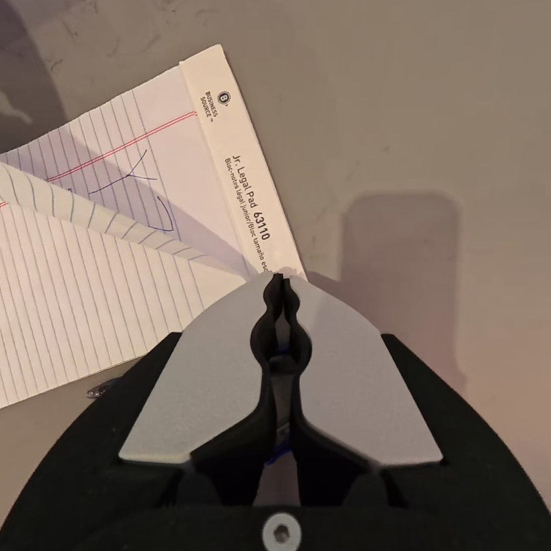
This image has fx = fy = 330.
Query: What's the depth of point (311, 453) in this frame?
Result: 0.067 m
Query: Need the farther of point (313, 51) and point (445, 378) from the camera.
Result: point (313, 51)
Query: Say the depth of point (385, 86).
Result: 0.155 m
Query: At what distance from the camera does point (14, 340) appear?
Result: 0.175 m
Query: Find the distance between point (241, 212) and the camera.
Result: 0.159 m
Query: how far away is point (37, 453) from the camera in this shot
Result: 0.165 m
